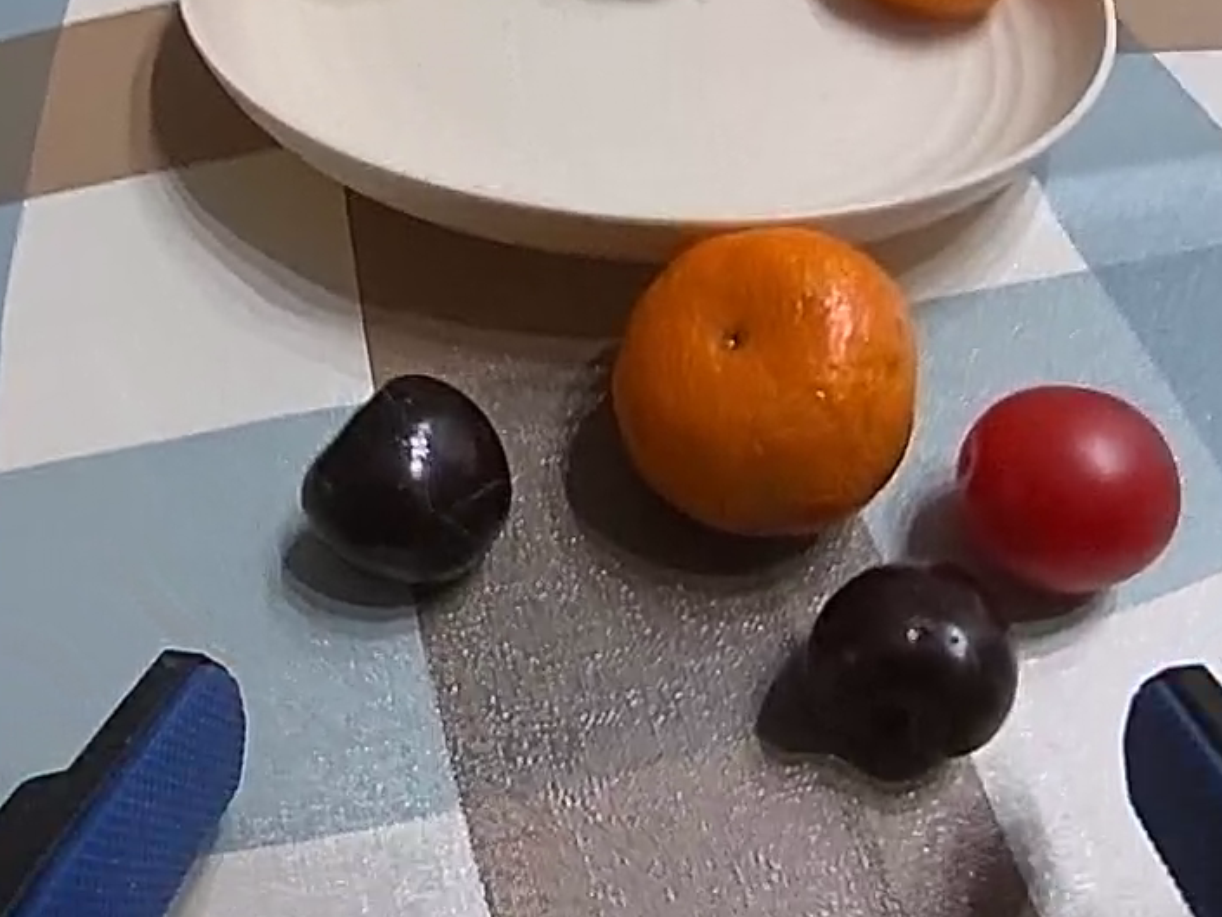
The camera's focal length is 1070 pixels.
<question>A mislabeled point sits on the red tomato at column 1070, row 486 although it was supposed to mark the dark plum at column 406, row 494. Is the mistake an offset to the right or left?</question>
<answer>Right</answer>
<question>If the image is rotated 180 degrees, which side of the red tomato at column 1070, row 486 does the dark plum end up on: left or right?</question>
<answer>Right</answer>
